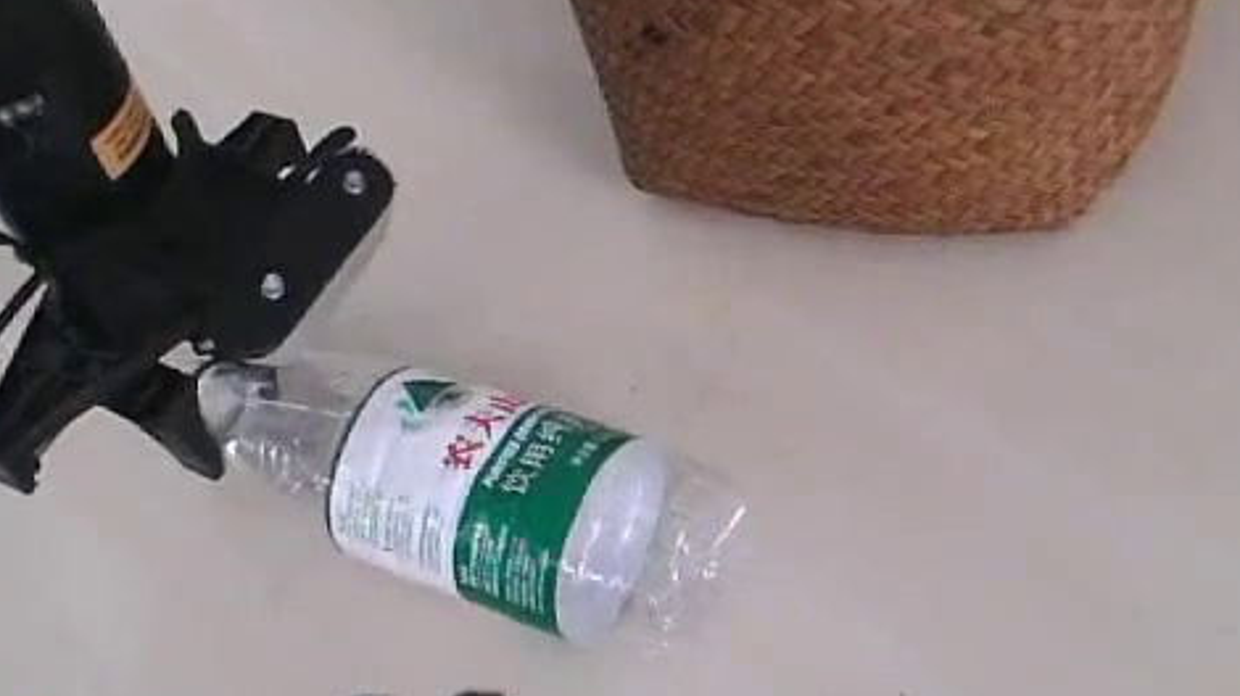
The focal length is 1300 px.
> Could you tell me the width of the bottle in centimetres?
approximately 6.4 centimetres
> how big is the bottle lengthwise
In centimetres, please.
approximately 18.4 centimetres
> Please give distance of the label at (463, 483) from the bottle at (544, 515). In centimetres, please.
approximately 2.9 centimetres
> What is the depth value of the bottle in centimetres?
approximately 37.5 centimetres
